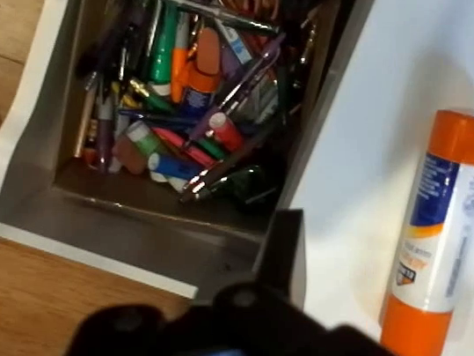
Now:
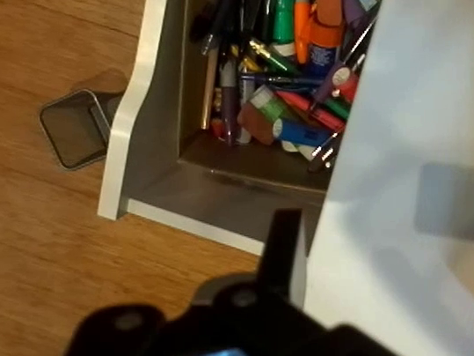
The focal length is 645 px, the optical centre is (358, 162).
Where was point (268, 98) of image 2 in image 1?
[145, 133]
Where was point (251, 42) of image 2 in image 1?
[132, 81]
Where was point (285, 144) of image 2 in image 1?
[154, 175]
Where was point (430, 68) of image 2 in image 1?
[352, 162]
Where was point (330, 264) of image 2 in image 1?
hidden
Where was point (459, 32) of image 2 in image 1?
[373, 140]
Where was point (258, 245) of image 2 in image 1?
[133, 269]
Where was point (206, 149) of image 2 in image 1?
[79, 177]
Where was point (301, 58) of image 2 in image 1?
[175, 98]
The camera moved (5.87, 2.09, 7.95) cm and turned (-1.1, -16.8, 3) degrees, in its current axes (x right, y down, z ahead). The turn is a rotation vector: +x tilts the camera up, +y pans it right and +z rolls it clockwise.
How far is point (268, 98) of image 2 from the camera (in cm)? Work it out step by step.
In image 1: (145, 133)
Lens distortion: small
Without the rotation = (145, 133) rotated by (1.1, 16.8, -3) degrees = (340, 128)
Shift in x = 340 − 268 = 72 px
Pixels from centre = 340 − 358 = -18 px
Depth = (focal length × move right − pixels from centre × move ahead) ÷ shift = (645 × 5.87 − (-18) × 7.95) ÷ 72 = (3786.15 − (-143.1)) ÷ 72 = 3929.25 ÷ 72 = 54.6 cm
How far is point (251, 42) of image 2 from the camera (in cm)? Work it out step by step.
In image 1: (132, 81)
Lens distortion: small
Without the rotation = (132, 81) rotated by (1.1, 16.8, -3) degrees = (325, 80)
Shift in x = 325 − 251 = 74 px
Pixels from centre = 325 − 358 = -33 px
Depth = (focal length × move right − pixels from centre × move ahead) ÷ shift = (645 × 5.87 − (-33) × 7.95) ÷ 74 = (3786.15 − (-262.35)) ÷ 74 = 4048.5 ÷ 74 = 54.7 cm
